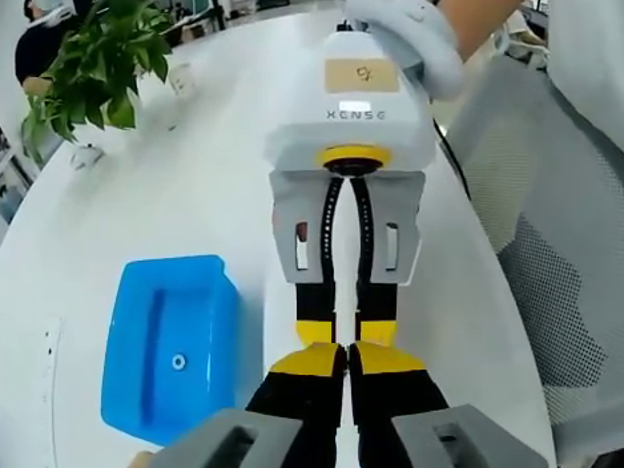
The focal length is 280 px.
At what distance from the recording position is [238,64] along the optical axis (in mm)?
703

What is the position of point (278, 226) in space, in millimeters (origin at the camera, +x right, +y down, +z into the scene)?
(-18, -4, 153)

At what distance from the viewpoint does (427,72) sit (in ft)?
0.29

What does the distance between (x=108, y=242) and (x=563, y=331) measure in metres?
0.59

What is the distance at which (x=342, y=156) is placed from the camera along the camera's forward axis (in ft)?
0.30

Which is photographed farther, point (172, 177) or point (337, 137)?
point (172, 177)

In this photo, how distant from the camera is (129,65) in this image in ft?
1.23

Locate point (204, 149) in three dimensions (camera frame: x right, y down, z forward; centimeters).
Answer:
(-18.4, -13.8, 43.3)

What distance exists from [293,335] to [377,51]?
0.725ft

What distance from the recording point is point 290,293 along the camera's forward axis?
0.854 feet

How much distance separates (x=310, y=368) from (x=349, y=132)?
0.263 ft

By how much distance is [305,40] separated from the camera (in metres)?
0.77

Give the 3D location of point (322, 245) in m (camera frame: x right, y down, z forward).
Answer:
(0.006, 0.006, 0.151)

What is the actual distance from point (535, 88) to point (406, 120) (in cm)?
27.6

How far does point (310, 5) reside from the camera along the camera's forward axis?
13.572 feet

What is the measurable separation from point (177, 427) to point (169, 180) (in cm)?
34.9

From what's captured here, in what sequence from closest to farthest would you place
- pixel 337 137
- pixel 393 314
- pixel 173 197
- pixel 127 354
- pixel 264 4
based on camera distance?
pixel 337 137
pixel 393 314
pixel 127 354
pixel 173 197
pixel 264 4

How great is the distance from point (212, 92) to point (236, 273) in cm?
51.6

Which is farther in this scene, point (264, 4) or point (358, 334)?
point (264, 4)

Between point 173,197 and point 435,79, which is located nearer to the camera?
point 435,79

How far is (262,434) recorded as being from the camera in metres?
0.05

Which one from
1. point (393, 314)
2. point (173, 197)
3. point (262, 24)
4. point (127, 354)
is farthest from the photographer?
point (262, 24)

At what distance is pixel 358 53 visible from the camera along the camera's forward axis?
83mm
